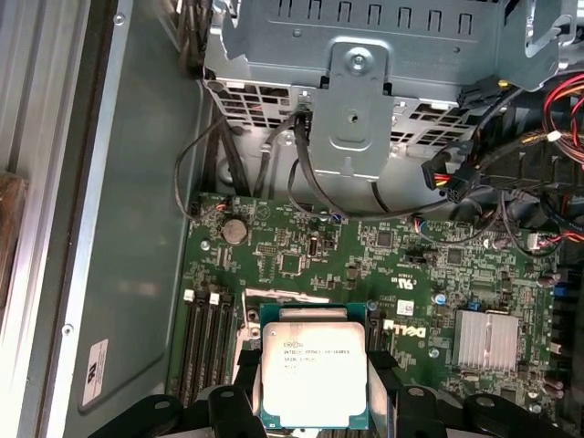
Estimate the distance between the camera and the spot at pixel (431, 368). 287 mm
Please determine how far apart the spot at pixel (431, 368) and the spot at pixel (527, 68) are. 221 mm
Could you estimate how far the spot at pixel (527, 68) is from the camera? 186 mm
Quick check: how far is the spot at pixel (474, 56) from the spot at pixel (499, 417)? 211 mm
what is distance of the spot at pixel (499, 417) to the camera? 89 mm
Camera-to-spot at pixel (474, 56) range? 222 mm
